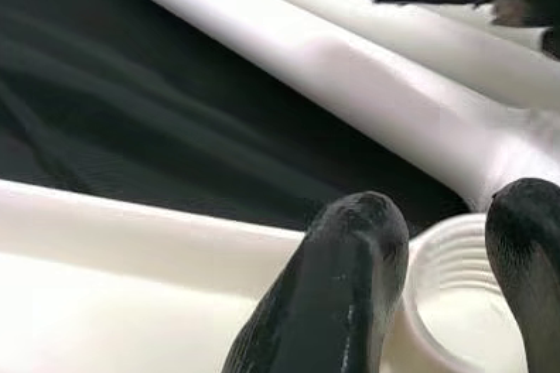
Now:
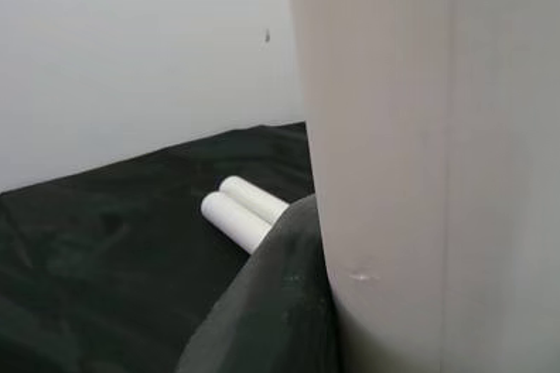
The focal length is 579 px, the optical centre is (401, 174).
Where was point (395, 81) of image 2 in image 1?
out of view
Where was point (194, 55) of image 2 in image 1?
out of view
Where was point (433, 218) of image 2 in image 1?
out of view
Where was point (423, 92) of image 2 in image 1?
out of view
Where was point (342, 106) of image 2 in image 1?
out of view
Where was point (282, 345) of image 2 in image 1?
on the gripper
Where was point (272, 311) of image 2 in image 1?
on the gripper
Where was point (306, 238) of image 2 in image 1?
on the gripper
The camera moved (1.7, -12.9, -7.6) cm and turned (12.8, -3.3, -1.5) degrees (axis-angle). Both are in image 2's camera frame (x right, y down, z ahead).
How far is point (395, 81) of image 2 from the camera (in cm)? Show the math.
Match in image 1: out of view, so can't triangulate
Depth by eye: about 5.3 cm
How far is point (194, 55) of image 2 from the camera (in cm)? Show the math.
Match in image 1: out of view, so can't triangulate
Depth by eye: about 57.7 cm
